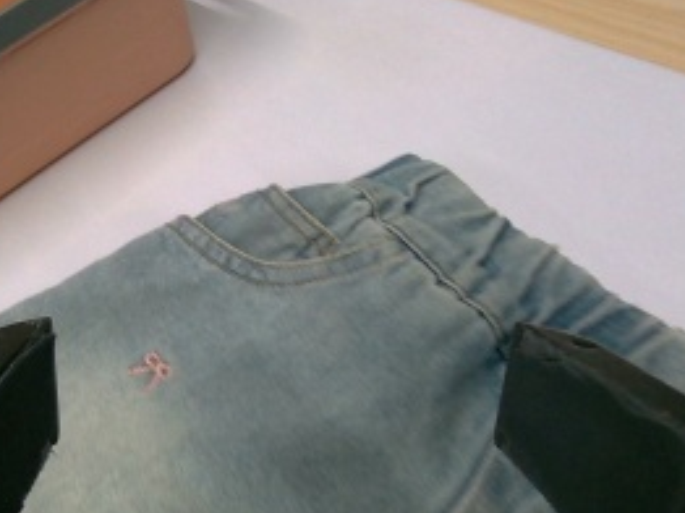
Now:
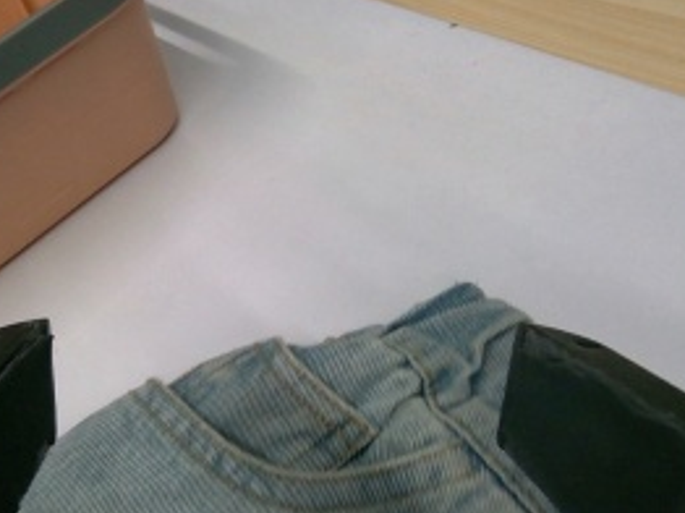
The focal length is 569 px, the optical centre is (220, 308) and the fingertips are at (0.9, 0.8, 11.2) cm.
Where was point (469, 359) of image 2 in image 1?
[406, 194]
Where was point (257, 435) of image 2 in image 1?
[257, 249]
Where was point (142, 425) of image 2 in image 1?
[173, 241]
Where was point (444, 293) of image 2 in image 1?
[393, 160]
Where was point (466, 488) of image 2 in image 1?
[396, 261]
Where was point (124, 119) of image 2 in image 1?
[153, 47]
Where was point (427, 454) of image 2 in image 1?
[372, 243]
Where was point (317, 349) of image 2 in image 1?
[301, 189]
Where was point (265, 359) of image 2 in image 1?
[264, 196]
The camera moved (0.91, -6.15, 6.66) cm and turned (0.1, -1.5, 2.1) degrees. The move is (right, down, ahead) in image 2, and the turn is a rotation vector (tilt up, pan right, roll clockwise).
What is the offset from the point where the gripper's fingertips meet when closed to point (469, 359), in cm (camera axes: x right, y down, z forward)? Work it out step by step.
Same point in image 1: (406, 194)
Lens distortion: small
Without the rotation = (406, 194) rotated by (-0.1, 1.5, -2.1) degrees = (418, 187)
Shift in y = 187 − 359 = -172 px
Pixels from centre = 187 − 308 = -121 px
Depth = (focal length × move down − pixels from centre × move ahead) ÷ shift = (569 × (-6.15) − (-121) × 6.66) ÷ (-172) = (-3499.35 − (-805.86)) ÷ (-172) = -2693.49 ÷ (-172) = 15.7 cm
Right of the camera = (x − centre x) × depth ÷ focal length = (469 − 220) × 15.7 ÷ 569 = 6.9 cm
Down from the camera = (y − centre y) × depth ÷ focal length = (359 − 308) × 15.7 ÷ 569 = 1.4 cm
Offset = (right, down, depth) − fingertips = (6.9, 1.4, 15.7) − (0.9, 0.8, 11.2) = (6.0, 0.6, 4.5) cm
Between the fingers? no
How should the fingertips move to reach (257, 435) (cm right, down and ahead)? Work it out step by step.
Same point in image 1: (257, 249)
Lens distortion: small
Without the rotation = (257, 249) rotated by (-0.1, 1.5, -2.1) degrees = (270, 248)
Shift in y = 248 − 435 = -187 px
Pixels from centre = 248 − 308 = -60 px
Depth = (focal length × move down − pixels from centre × move ahead) ÷ shift = (569 × (-6.15) − (-60) × 6.66) ÷ (-187) = (-3499.35 − (-399.6)) ÷ (-187) = -3099.75 ÷ (-187) = 16.6 cm
Right of the camera = (x − centre x) × depth ÷ focal length = (257 − 220) × 16.6 ÷ 569 = 1.1 cm
Down from the camera = (y − centre y) × depth ÷ focal length = (435 − 308) × 16.6 ÷ 569 = 3.7 cm
Offset = (right, down, depth) − fingertips = (1.1, 3.7, 16.6) − (0.9, 0.8, 11.2) = (0.2, 2.9, 5.4) cm
Between the fingers? no
